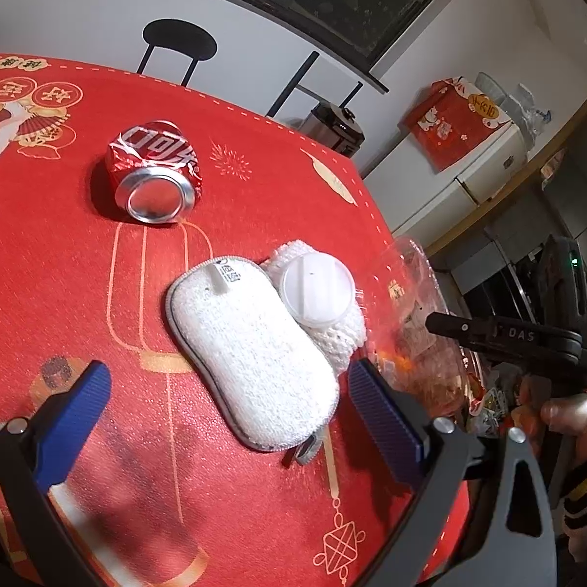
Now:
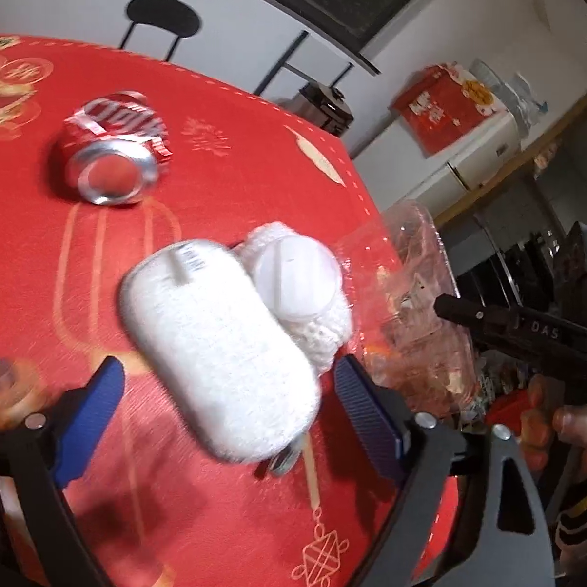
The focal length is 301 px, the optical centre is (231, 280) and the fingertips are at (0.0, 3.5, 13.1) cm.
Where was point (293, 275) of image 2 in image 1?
[314, 287]
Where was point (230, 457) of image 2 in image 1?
[261, 445]
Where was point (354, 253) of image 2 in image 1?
[366, 269]
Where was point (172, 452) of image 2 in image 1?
[210, 441]
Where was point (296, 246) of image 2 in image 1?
[316, 262]
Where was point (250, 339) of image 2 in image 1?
[277, 341]
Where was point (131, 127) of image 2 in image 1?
[168, 154]
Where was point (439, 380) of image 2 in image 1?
[442, 383]
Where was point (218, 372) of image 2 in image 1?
[250, 371]
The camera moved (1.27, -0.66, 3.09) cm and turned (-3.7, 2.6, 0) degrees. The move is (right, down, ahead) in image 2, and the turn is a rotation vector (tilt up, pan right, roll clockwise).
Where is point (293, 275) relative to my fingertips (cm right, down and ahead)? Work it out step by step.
Match in image 1: (314, 287)
Lens distortion: small
With the camera's turn undone = (314, 287) rotated by (3.7, -2.6, 0) degrees = (300, 268)
Parallax in x = 300 - 293 = 7 px, too small to triangulate
Estimated depth ≈ 21.8 cm
Right of the camera = (x - centre x) * depth / focal length = (293 - 231) * 21.8 / 301 = 4.5 cm
Down from the camera = (y - centre y) * depth / focal length = (275 - 280) * 21.8 / 301 = -0.4 cm
From the fingertips = (right, down, depth) - fingertips = (4.5, -0.4, 21.8) - (0.0, 3.5, 13.1) = (4.5, -3.9, 8.7) cm
Is that point where the fingertips would close? no
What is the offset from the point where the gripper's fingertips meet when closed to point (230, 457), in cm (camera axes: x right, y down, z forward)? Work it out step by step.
Match in image 1: (261, 445)
Lens distortion: large, but it mostly cancels out here
With the camera's turn undone = (261, 445) rotated by (3.7, -2.6, 0) degrees = (247, 420)
Parallax in y = 420 - 457 = -37 px
Pixels from centre = 420 - 280 = 140 px
Depth = (focal length * move down - pixels from centre * move ahead) / parallax = (301 * (-0.66) - 140 * 3.09) / (-37) = (-198.66 - 432.6) / (-37) = -631.26 / (-37) = 17.1 cm
Right of the camera ≈ -0.1 cm
Down from the camera ≈ 11.5 cm
From the fingertips = (right, down, depth) - fingertips = (-0.1, 11.5, 17.1) - (0.0, 3.5, 13.1) = (-0.1, 8.0, 4.0) cm
Is that point where the fingertips would close? no
